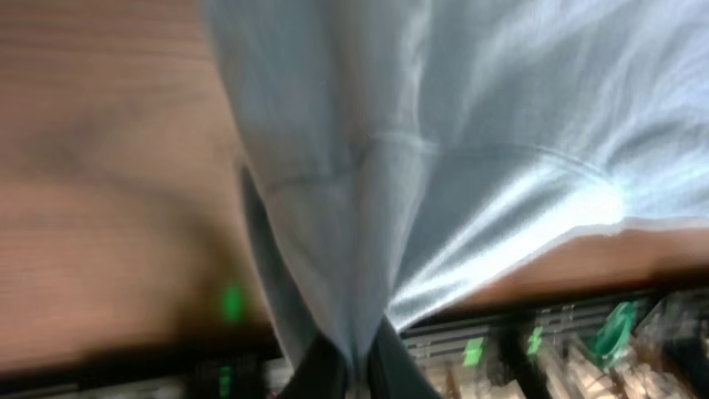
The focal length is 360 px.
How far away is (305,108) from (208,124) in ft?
0.162

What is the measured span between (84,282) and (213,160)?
120 mm

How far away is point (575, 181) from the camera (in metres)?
0.251

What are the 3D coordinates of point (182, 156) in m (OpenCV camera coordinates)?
(-0.092, -0.023, 0.188)

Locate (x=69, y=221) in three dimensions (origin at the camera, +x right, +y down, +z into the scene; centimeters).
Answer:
(-15.8, 1.2, 19.6)

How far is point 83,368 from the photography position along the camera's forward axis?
0.869 ft

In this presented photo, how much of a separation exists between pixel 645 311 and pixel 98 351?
48.5cm

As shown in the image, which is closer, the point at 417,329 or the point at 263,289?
the point at 263,289

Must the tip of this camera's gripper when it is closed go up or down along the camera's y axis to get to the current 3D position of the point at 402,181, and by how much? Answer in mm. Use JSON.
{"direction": "up", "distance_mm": 44}

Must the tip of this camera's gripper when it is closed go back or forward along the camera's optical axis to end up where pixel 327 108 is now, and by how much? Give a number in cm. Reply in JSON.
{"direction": "forward", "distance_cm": 9.1}

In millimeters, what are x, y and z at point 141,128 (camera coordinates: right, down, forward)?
(-106, -35, 175)

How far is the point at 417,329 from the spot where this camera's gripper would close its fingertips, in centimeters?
23.0

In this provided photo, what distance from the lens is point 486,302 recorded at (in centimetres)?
32.5

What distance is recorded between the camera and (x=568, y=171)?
245 mm

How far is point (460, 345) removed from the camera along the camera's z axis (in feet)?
1.058

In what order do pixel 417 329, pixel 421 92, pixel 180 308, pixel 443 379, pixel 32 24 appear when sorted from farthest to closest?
pixel 443 379 → pixel 417 329 → pixel 180 308 → pixel 421 92 → pixel 32 24

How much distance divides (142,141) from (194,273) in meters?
0.096

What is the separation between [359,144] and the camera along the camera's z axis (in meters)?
0.195

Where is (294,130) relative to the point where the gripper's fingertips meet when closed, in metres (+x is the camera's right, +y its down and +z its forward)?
(-0.031, -0.069, 0.090)

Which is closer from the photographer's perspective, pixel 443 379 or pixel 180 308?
pixel 180 308

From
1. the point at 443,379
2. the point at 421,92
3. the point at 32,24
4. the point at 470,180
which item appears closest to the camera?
the point at 32,24

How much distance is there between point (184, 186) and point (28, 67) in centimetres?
8.1

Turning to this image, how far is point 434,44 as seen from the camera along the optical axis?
0.182 metres

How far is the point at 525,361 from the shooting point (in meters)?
0.342

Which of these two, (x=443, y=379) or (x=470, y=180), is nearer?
(x=470, y=180)

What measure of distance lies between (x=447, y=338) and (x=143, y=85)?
292 mm

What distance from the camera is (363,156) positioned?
0.196 meters
